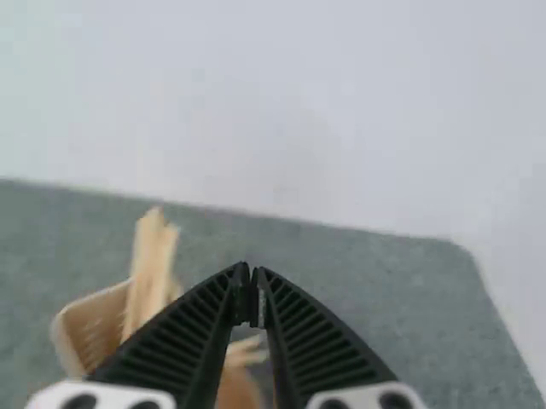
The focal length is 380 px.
What is the distance between the camera and pixel (281, 122)? 47.9 cm.
checking depth order, the basket at pixel (86, 327) or pixel (159, 76) nearer the camera? The basket at pixel (86, 327).
I'd like the distance from the camera to the white wall at pixel (273, 102). 45.9 cm.
Tell which is farther away: pixel (432, 144) or pixel (40, 91). Pixel (432, 144).
Find the distance between the white wall at pixel (273, 102) and the basket at pixel (86, 327). 30.9 cm.
Checking: how far is pixel (249, 373) from my camera right now? 41.1 cm.
